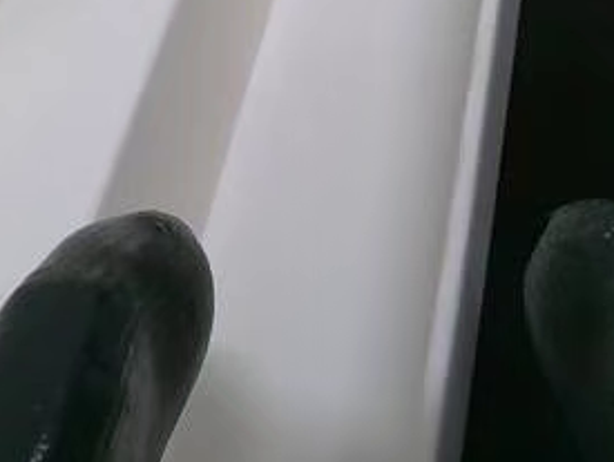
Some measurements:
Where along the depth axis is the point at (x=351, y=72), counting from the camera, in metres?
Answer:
roughly 0.156 metres
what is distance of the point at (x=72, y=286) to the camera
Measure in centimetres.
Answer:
roughly 7.5 centimetres
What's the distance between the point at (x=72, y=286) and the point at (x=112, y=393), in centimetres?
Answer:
roughly 1.2 centimetres
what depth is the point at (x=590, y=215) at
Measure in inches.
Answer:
roughly 3.6 inches
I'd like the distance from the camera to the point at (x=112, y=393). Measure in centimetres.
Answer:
roughly 6.7 centimetres
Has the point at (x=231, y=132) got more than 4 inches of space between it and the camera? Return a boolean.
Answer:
true
